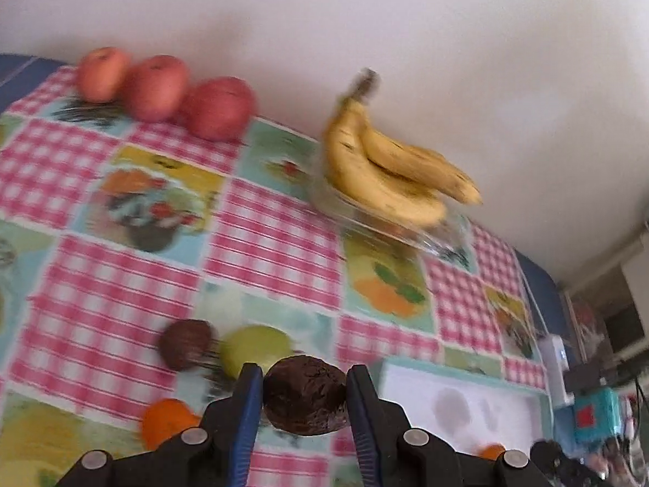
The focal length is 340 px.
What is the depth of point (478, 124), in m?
0.352
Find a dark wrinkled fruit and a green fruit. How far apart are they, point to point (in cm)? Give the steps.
Dark wrinkled fruit: pixel (305, 391), depth: about 10.5 cm
Green fruit: pixel (250, 344), depth: about 20.4 cm
Difference across the image: about 3.2 cm
Depth difference = 20.4 - 10.5 = 9.9 cm
Distance = sqrt(difference across the image^2 + depth difference^2) = sqrt(3.2^2 + 9.9^2) = 10.4 cm
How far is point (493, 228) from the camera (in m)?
0.488
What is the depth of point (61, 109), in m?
0.251
